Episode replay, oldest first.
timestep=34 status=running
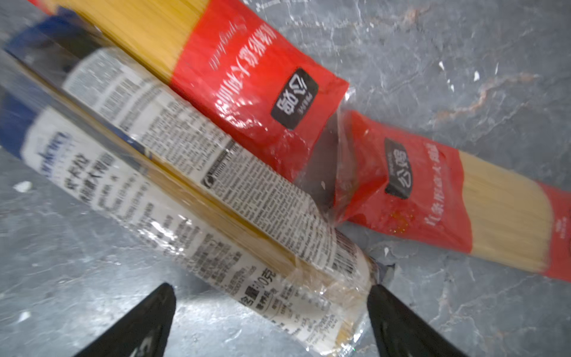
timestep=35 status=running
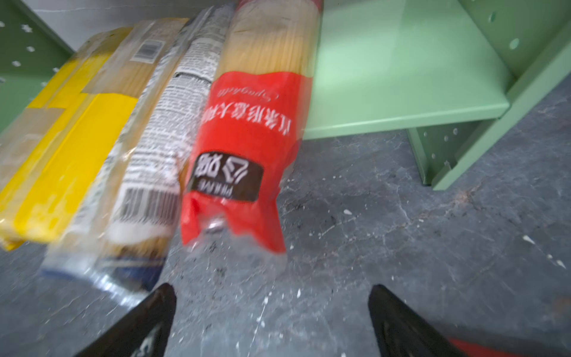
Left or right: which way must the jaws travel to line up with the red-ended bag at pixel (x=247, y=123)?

In this image, the red-ended bag at pixel (x=247, y=123) sits on the gripper's left.

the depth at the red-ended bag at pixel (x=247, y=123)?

The depth of the red-ended bag at pixel (x=247, y=123) is 4.4 inches.

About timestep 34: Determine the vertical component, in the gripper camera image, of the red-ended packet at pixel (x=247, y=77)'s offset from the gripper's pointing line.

In the end effector frame, the vertical misalignment between the approach axis and the red-ended packet at pixel (x=247, y=77) is 3.3 inches up.

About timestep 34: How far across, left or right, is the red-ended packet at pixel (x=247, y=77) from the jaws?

Laterally, the red-ended packet at pixel (x=247, y=77) lies away from the gripper tips by 0.6 inches left.

